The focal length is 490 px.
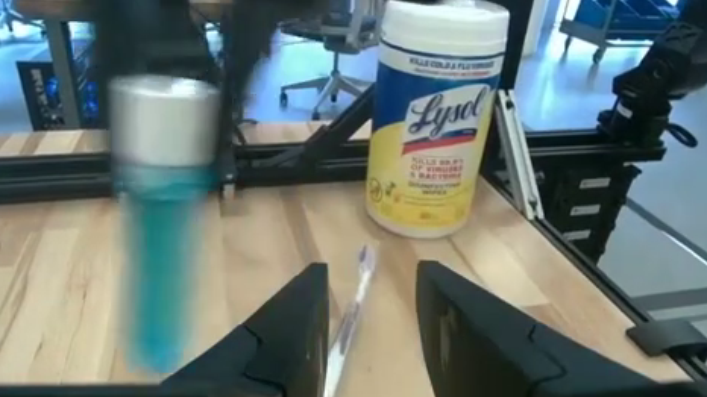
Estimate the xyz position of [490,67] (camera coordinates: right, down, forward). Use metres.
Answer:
(0.113, -0.109, 0.411)

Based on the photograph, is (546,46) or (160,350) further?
(546,46)

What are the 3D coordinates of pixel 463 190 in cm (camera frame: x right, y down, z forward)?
(10.3, -0.8, 46.8)

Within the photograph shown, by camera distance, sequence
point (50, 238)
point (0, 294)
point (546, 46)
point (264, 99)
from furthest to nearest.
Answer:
point (546, 46) > point (264, 99) > point (50, 238) > point (0, 294)

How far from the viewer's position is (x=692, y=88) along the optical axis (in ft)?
2.069

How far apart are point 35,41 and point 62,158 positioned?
437.4cm

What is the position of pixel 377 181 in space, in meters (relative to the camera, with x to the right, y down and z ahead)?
(0.022, -0.017, 0.479)

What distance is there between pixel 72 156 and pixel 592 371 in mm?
599

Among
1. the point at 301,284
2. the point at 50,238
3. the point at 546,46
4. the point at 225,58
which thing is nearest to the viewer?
the point at 301,284

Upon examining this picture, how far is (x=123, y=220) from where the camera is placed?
47.5 cm

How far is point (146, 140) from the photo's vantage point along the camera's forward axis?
5.06 inches

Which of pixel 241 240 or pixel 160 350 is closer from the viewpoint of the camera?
pixel 160 350

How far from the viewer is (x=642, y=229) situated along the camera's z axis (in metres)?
2.238

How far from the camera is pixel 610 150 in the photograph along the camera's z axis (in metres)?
0.659

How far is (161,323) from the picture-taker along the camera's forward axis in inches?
5.85

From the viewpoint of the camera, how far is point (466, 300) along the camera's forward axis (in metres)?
0.085

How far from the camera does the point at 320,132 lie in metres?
0.551

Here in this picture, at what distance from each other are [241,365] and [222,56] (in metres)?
0.100

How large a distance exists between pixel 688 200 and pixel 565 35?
8.515 feet

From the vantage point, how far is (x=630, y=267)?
77.97 inches

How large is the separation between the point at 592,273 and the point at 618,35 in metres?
4.463

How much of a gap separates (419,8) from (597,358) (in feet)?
1.224
